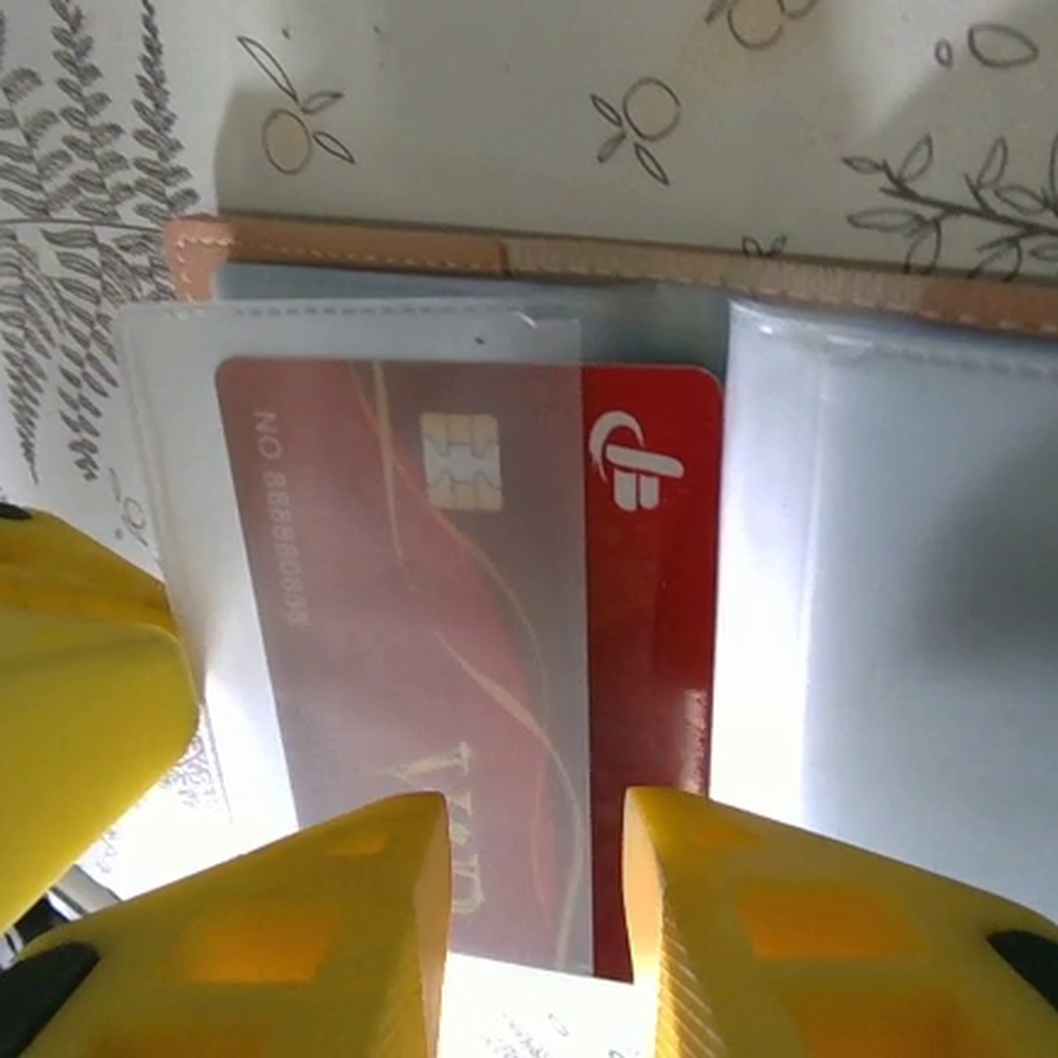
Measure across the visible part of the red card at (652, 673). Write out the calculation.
Physical size ≈ 1.3 cm
Opposite edges: (590, 673), (709, 673)
Apparent size = 709 − 590 = 119 px
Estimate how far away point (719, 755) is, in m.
0.107
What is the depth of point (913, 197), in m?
0.081
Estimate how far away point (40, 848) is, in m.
0.099
